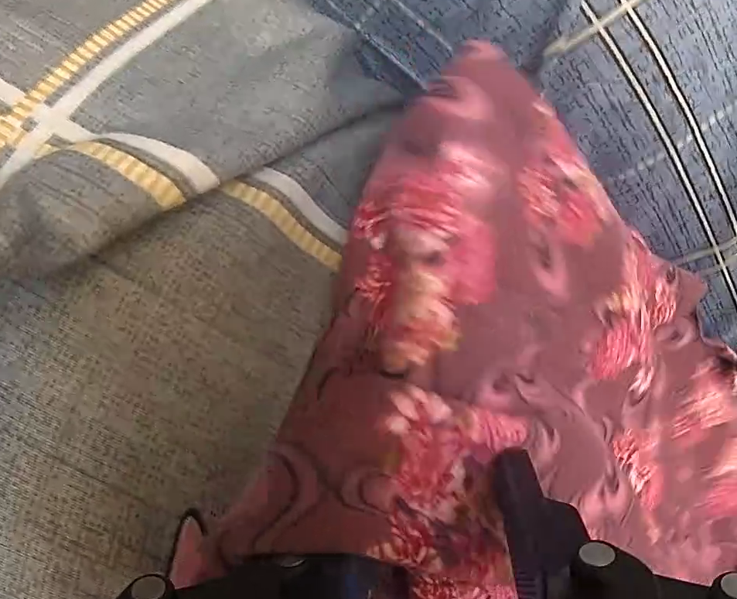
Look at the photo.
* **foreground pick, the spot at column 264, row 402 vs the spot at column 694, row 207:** spot at column 264, row 402
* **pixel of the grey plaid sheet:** column 41, row 299
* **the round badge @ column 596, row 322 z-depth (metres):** Round badge not found
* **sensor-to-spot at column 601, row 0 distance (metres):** 0.147
